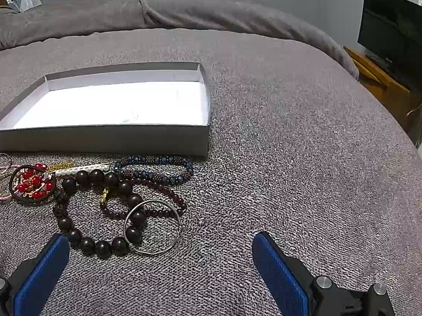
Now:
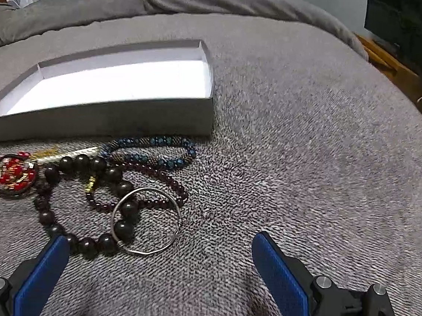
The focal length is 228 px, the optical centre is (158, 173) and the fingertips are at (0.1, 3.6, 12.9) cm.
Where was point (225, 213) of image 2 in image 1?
[217, 222]
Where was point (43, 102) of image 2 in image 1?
[54, 117]
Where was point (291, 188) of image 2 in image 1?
[272, 202]
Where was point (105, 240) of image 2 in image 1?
[118, 242]
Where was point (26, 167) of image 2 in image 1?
[44, 178]
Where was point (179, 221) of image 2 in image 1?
[179, 227]
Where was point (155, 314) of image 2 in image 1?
[160, 303]
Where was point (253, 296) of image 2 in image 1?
[239, 288]
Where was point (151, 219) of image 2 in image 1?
[155, 225]
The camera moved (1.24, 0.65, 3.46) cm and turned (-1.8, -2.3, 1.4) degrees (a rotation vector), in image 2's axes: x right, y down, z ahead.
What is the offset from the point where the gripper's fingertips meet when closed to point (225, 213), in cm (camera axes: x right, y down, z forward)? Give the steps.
In image 1: (217, 222)
Lens distortion: small
Without the rotation = (217, 222) rotated by (1.8, 2.3, -1.4) degrees = (228, 213)
Shift in x = 228 - 225 = 3 px, too small to triangulate
Estimated depth ≈ 15.4 cm
Right of the camera ≈ 4.8 cm
Down from the camera ≈ 2.8 cm
From the fingertips = (right, down, depth) - fingertips = (4.8, 2.8, 15.4) - (0.1, 3.6, 12.9) = (4.7, -0.8, 2.5) cm
Between the fingers? no
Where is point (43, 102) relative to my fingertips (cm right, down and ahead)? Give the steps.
In image 1: (54, 117)
Lens distortion: too large to triangulate
Estimated depth ≈ 28.9 cm
Right of the camera ≈ -16.5 cm
Down from the camera ≈ -10.3 cm
From the fingertips = (right, down, depth) - fingertips = (-16.5, -10.3, 28.9) - (0.1, 3.6, 12.9) = (-16.6, -13.9, 16.0) cm
Between the fingers? no
